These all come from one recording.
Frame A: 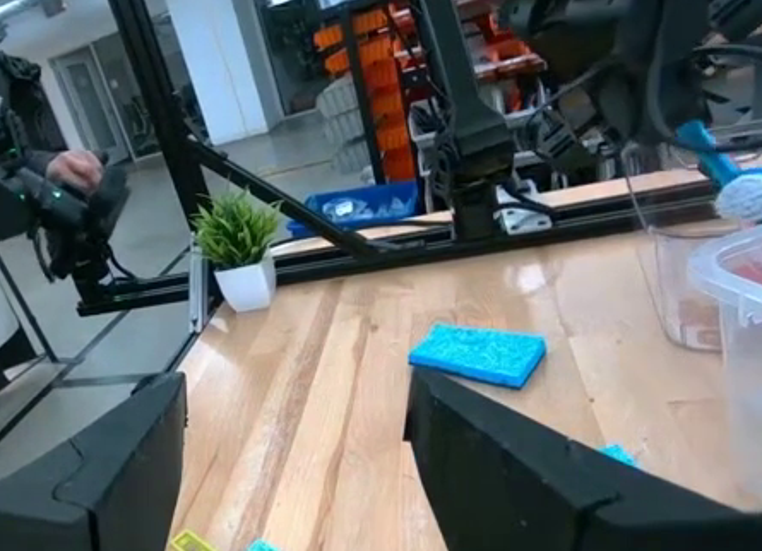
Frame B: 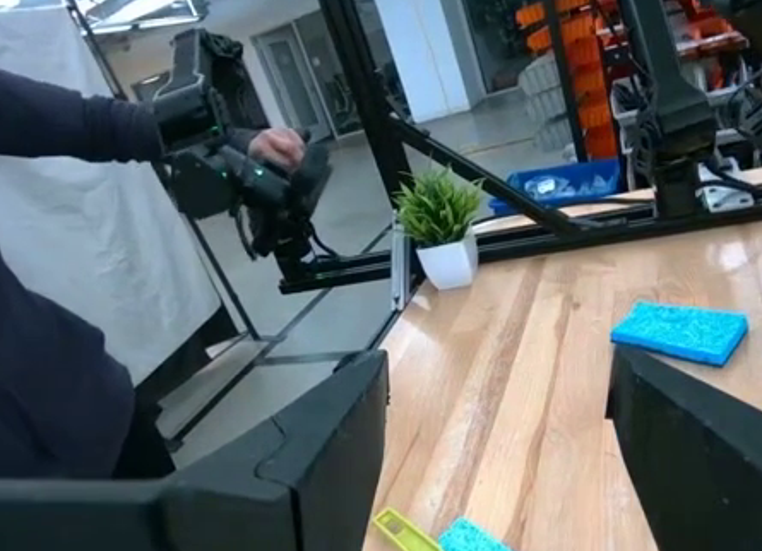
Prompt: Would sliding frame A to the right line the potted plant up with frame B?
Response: yes

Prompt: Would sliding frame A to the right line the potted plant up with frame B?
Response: yes

